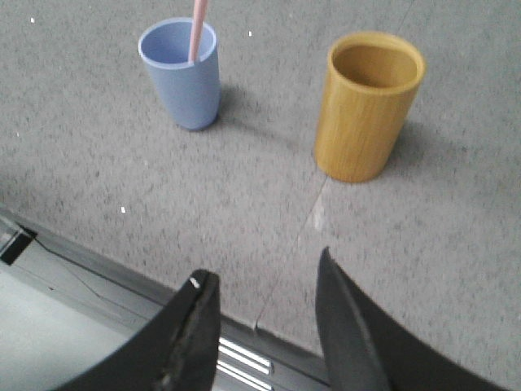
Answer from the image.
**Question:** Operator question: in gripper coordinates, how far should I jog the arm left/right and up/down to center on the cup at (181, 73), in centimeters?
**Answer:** Left 8cm, up 4cm.

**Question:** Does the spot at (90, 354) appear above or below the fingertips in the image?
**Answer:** Below.

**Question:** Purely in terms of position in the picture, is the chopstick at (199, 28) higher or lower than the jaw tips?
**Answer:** Higher.

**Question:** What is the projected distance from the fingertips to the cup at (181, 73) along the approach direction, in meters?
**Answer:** 0.30m.

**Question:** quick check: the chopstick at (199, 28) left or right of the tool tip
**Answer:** Left.

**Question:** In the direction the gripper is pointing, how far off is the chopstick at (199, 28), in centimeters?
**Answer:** 27cm.

